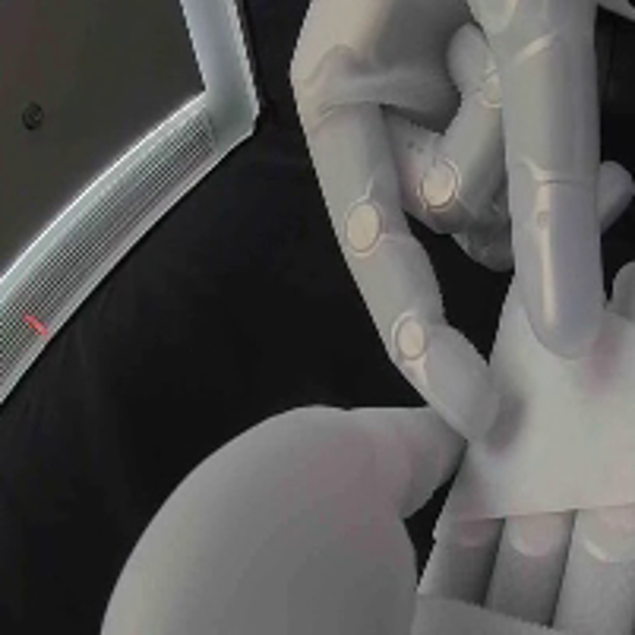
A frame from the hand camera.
Query: Estimate the distance that separates pixel 162,134 and pixel 80,368. (Unit: cm) No need to be exact. Answer in JSON.
Result: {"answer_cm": 67}
Query: Which one is closer to the lens, pixel 200,270 or pixel 614,263, in this image? Answer in JSON.
Result: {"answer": "pixel 614,263"}
Query: Pixel 80,368 or pixel 162,134, which one's closer? Answer in JSON.
Result: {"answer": "pixel 80,368"}
Query: i need the depth for pixel 26,127
(Unit: cm) No need to be exact. Answer in JSON.
Result: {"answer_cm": 107}
Query: What's the camera depth reading for pixel 58,582? (Unit: cm) No need to be exact. Answer in JSON.
Result: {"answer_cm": 83}
Query: What depth does the camera see pixel 175,393 at? (Unit: cm) No need to be exact. Answer in JSON.
Result: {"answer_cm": 104}
Query: Measure how far pixel 175,393 and pixel 58,582 are from each other. (Unit: cm) No need to be exact. Answer in JSON.
Result: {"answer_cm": 47}
Query: What distance is there between pixel 200,270 and pixel 26,127? (Unit: cm) No need to be exact. Answer in JSON.
Result: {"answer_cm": 63}
